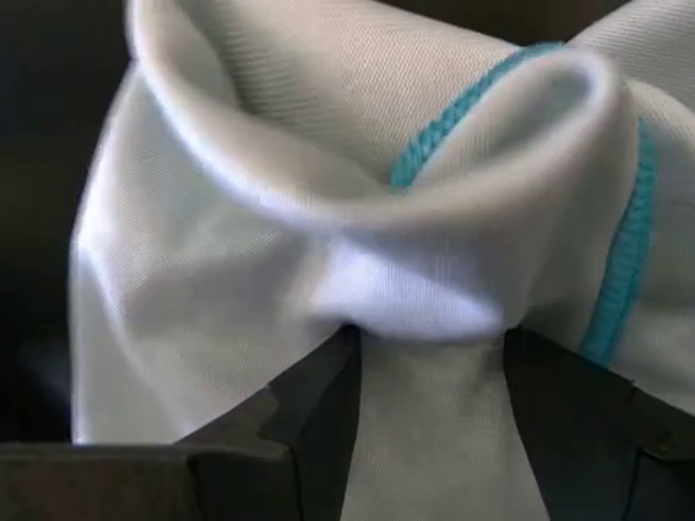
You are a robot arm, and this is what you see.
the camera and pixel 414,32 less than 4 centimeters apart?

nope

Say whether pixel 15,129 sits closer to the lens than pixel 168,269 does.

nope

Tell me how far into the scene pixel 582,197 sits, measured from the camera.

Around 7.8 centimeters.

Report the point-to-point distance between pixel 168,269 and pixel 582,197.

I'd say 8.7 centimeters.

